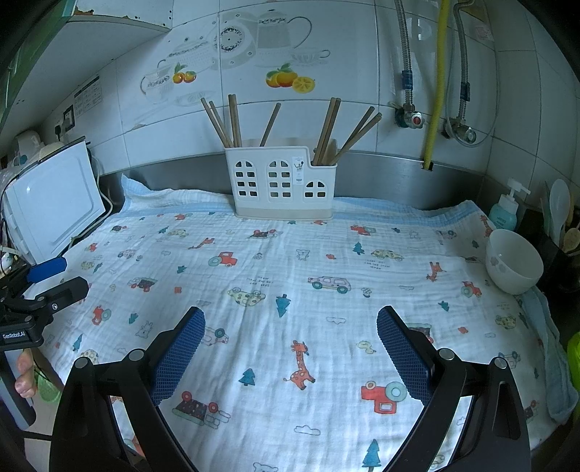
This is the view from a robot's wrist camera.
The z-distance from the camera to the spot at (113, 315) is 0.235 metres.
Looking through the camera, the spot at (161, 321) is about 0.237 metres away.
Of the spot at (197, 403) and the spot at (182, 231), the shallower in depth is the spot at (197, 403).
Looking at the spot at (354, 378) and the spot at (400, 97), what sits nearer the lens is the spot at (354, 378).
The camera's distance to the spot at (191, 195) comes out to 0.483 metres.
